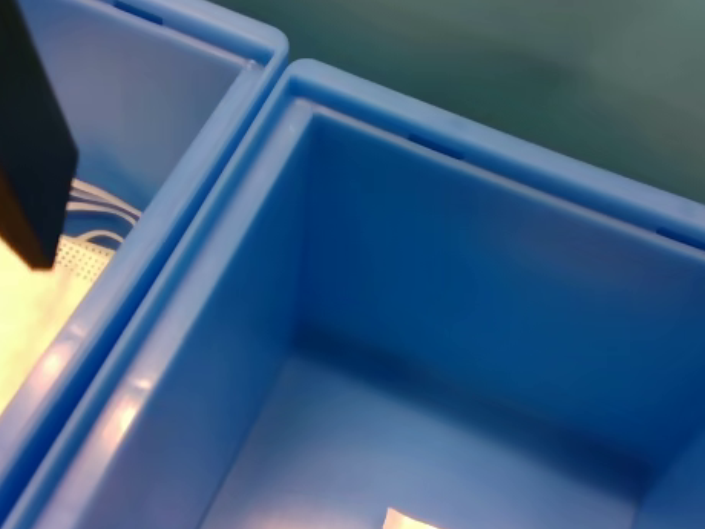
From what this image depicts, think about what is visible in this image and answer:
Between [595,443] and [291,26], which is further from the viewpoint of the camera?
[291,26]

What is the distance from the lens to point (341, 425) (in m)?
0.32

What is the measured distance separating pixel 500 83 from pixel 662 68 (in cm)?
7.1

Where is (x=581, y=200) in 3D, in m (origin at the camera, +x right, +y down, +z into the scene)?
(0.055, -0.016, 0.228)

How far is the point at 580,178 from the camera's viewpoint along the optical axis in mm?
227

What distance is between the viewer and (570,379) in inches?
11.57

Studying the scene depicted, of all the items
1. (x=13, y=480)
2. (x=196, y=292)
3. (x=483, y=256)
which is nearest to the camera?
(x=13, y=480)

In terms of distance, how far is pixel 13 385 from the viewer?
308mm

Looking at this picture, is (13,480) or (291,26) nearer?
(13,480)

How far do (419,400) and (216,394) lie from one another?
96mm

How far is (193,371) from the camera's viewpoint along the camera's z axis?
225mm

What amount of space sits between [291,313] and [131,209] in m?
0.07

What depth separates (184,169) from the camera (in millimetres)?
226

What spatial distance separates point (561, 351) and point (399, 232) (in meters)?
0.06

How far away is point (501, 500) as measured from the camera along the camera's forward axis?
12.25 inches

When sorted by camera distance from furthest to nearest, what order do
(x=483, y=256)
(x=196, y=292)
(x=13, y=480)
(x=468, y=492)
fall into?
(x=468, y=492) → (x=483, y=256) → (x=196, y=292) → (x=13, y=480)

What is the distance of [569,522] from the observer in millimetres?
310

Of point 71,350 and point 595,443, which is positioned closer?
point 71,350

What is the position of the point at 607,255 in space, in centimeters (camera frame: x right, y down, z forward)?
(6.4, -0.2, 23.9)

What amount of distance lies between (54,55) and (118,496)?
0.14m

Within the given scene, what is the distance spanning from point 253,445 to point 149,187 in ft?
0.30

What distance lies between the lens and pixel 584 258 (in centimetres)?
24.3

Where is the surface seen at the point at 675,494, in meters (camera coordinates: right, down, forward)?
(0.095, 0.068, 0.280)
